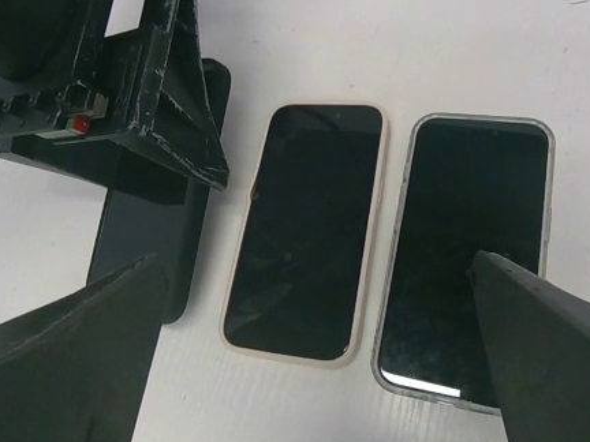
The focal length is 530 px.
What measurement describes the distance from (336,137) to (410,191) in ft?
0.18

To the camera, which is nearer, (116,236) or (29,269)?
(116,236)

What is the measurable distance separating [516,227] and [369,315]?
0.09 meters

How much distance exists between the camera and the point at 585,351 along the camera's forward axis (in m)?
0.08

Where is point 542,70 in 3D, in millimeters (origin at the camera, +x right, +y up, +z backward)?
(142, 86, -293)

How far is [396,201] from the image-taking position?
288 millimetres

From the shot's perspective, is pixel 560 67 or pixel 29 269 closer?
pixel 560 67

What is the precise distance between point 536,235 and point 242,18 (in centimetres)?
24.6

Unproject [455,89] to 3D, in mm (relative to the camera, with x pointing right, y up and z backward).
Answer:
(94, 77, -305)

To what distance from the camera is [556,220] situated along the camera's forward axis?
0.26 m

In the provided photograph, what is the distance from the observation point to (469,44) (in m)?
0.31

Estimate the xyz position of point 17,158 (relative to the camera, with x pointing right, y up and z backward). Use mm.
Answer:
(-145, 33, -283)

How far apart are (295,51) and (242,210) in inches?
4.52

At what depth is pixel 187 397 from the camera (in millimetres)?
287

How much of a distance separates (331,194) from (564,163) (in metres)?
0.12

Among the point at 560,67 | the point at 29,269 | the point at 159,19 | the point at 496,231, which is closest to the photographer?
the point at 159,19

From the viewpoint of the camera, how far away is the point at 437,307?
0.842ft

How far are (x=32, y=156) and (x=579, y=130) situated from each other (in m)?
0.29

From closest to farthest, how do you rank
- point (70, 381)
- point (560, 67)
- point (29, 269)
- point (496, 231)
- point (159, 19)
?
point (70, 381), point (159, 19), point (496, 231), point (560, 67), point (29, 269)

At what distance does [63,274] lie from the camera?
0.34m

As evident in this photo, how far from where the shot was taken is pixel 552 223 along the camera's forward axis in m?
0.26

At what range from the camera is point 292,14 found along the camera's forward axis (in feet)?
1.18

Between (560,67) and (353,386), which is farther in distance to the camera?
(560,67)
